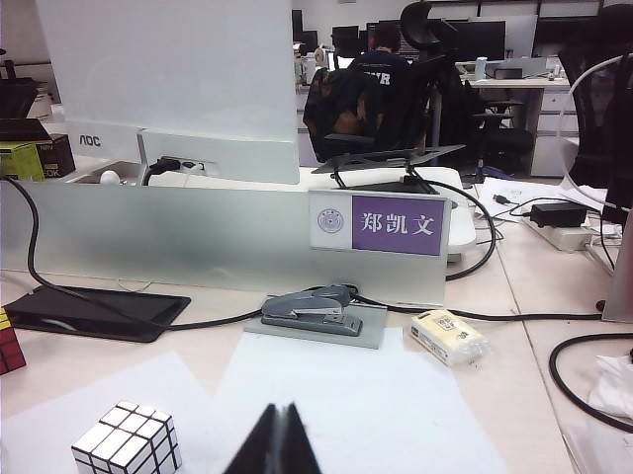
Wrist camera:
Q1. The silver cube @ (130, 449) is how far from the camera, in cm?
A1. 36.2

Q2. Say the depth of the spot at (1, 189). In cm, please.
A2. 71.6

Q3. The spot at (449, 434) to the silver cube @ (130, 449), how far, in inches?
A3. 11.3

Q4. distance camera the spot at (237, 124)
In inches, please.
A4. 29.3

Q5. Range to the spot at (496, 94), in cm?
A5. 364.0

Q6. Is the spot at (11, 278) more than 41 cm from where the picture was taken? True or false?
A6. true

